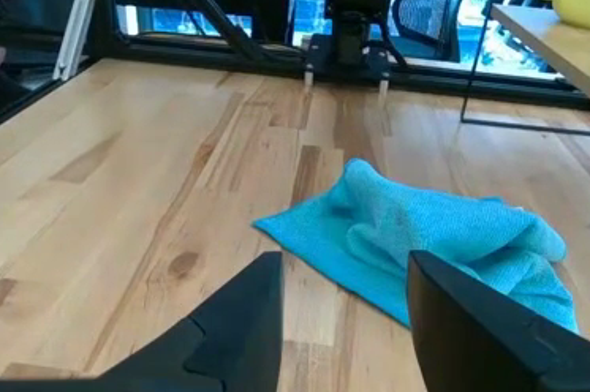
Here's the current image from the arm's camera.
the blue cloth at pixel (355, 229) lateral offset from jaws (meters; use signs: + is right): 0.027
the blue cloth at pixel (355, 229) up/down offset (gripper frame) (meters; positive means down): 0.108
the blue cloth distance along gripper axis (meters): 0.246
